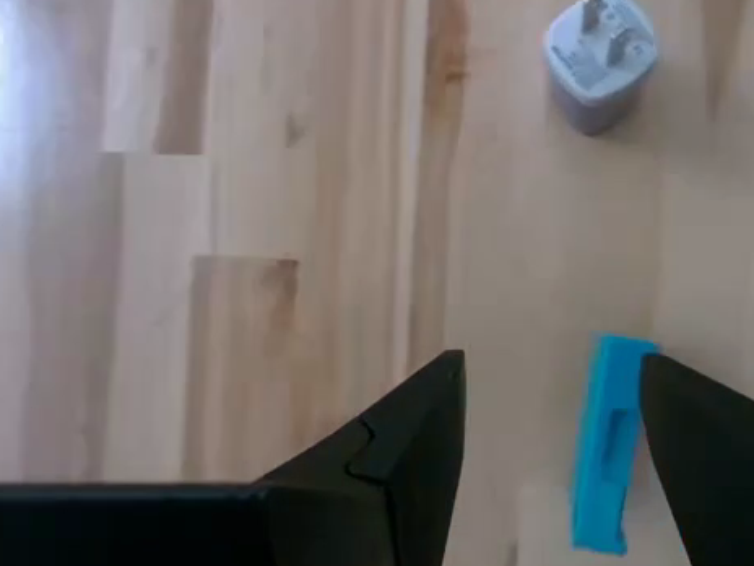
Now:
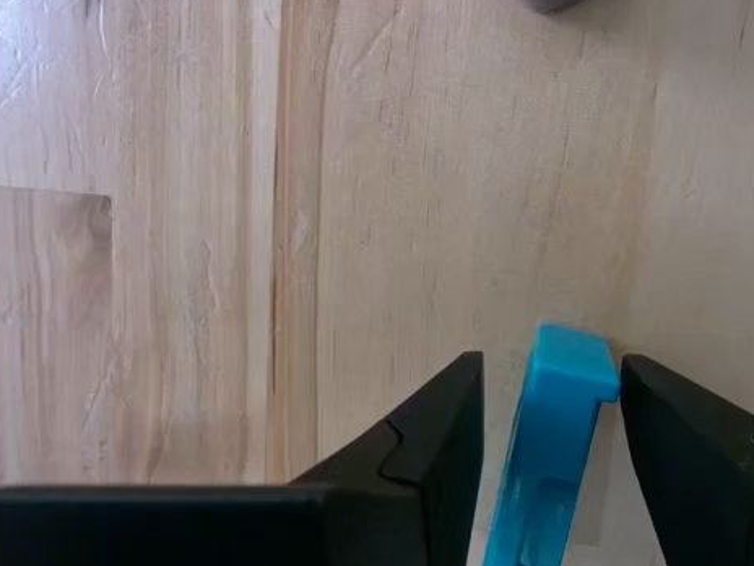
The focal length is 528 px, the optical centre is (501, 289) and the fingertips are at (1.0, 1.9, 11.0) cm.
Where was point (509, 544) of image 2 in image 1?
[595, 446]
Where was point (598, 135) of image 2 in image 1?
[627, 208]
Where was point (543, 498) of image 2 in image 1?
[613, 424]
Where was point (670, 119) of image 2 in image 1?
[672, 197]
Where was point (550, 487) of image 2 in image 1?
[617, 417]
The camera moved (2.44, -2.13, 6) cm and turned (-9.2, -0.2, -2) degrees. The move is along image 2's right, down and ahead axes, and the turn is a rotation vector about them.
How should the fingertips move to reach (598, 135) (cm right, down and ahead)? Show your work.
Same point in image 1: (627, 208)
Lens distortion: small
With the camera's turn undone = (627, 208) rotated by (9.2, 0.2, 2) degrees = (638, 123)
Shift in x = 638 - 598 = 40 px
Pixels from centre = 638 - 501 = 137 px
Depth = (focal length · move right - pixels from centre · move ahead) / shift = (528 · 2.44 - 137 · 6) / 40 = (1288.32 - 822) / 40 = 466.32 / 40 = 11.7 cm
Right of the camera = (x - centre x) · depth / focal length = (598 - 501) · 11.7 / 528 = 2.1 cm
Down from the camera = (y - centre y) · depth / focal length = (135 - 289) · 11.7 / 528 = -3.4 cm
Offset = (right, down, depth) - fingertips = (2.1, -3.4, 11.7) - (1.0, 1.9, 11.0) = (1.1, -5.3, 0.7) cm
If I closed now, would that point be between the fingertips? no
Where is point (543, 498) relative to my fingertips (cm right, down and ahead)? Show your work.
Same point in image 1: (613, 424)
Lens distortion: small
With the camera's turn undone = (613, 424) rotated by (9.2, 0.2, 2) degrees = (609, 340)
Shift in y = 340 - 498 = -158 px
Pixels from centre = 340 - 289 = 51 px
Depth = (focal length · move down - pixels from centre · move ahead) / shift = (528 · (-2.13) - 51 · 6) / (-158) = (-1124.64 - 306) / (-158) = -1430.64 / (-158) = 9.1 cm
Right of the camera = (x - centre x) · depth / focal length = (543 - 501) · 9.1 / 528 = 0.7 cm
Down from the camera = (y - centre y) · depth / focal length = (498 - 289) · 9.1 / 528 = 3.6 cm
Offset = (right, down, depth) - fingertips = (0.7, 3.6, 9.1) - (1.0, 1.9, 11.0) = (-0.3, 1.7, -1.9) cm
If I closed now, would that point be between the fingertips? yes
